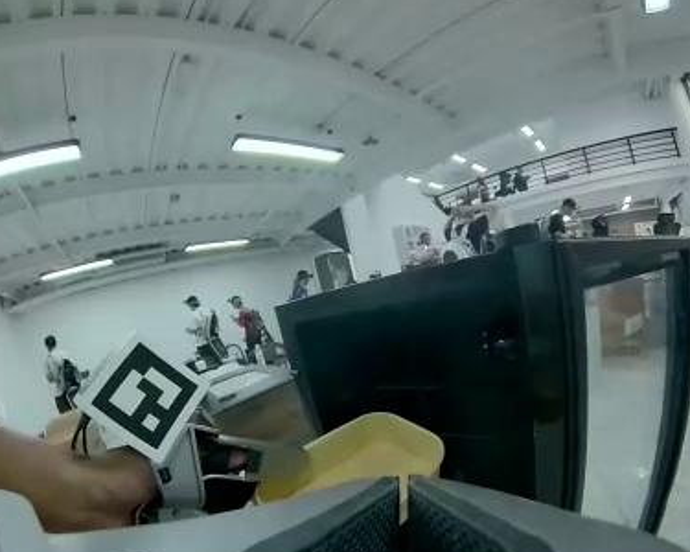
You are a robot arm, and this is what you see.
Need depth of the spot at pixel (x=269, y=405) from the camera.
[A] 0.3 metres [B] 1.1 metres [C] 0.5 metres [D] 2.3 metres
B
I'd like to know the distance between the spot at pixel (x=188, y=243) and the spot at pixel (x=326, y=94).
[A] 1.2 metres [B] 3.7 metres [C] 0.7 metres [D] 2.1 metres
B
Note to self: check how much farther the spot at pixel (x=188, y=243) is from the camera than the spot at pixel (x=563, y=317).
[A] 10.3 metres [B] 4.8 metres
B
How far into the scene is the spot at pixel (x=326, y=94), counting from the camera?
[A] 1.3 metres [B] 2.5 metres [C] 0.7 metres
B
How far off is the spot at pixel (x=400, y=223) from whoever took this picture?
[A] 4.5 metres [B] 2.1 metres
A
